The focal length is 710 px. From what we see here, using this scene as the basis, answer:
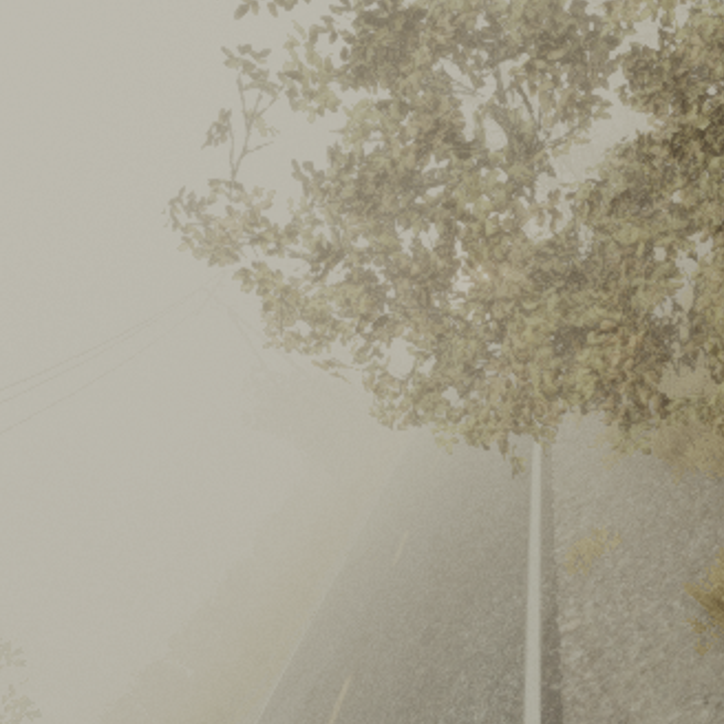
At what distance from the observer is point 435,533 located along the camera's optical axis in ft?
41.8

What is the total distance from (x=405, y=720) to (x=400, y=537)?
7.52 m

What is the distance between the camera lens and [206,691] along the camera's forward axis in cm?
1939

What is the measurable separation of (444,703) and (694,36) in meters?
6.12

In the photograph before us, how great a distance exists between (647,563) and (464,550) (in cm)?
447

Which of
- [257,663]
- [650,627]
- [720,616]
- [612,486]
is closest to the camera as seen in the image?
[720,616]

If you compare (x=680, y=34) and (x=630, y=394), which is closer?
(x=680, y=34)

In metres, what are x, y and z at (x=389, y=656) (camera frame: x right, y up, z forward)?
(0.38, -4.15, 9.32)

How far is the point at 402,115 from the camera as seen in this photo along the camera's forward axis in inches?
224

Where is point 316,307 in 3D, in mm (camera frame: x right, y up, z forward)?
(-408, 454, 7113)

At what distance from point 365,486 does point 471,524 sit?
16498 mm

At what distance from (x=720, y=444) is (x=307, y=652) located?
987 cm

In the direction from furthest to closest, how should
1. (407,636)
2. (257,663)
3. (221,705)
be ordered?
(257,663) > (221,705) > (407,636)

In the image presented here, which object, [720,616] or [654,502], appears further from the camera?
[654,502]

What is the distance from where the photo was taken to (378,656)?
31.8 feet

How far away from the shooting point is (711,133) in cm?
470

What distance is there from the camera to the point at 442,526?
1274 cm

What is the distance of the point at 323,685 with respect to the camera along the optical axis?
1075cm

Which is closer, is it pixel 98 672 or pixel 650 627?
pixel 650 627

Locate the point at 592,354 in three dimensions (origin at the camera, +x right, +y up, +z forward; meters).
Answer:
(1.88, 0.03, 5.71)
